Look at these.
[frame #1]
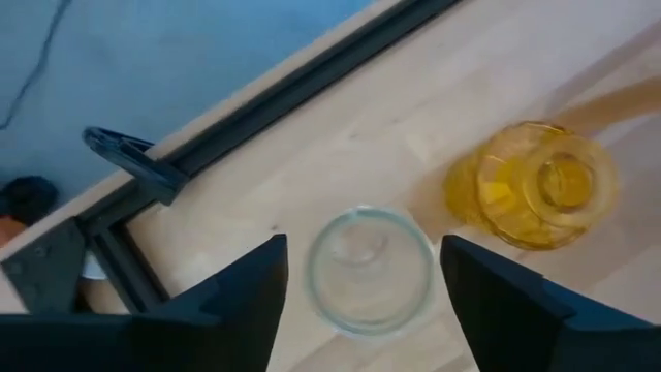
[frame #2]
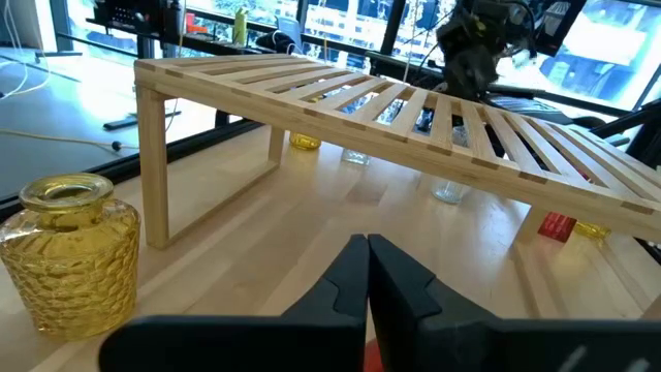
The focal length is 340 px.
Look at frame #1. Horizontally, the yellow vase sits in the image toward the right.
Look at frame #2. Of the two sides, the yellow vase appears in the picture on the left.
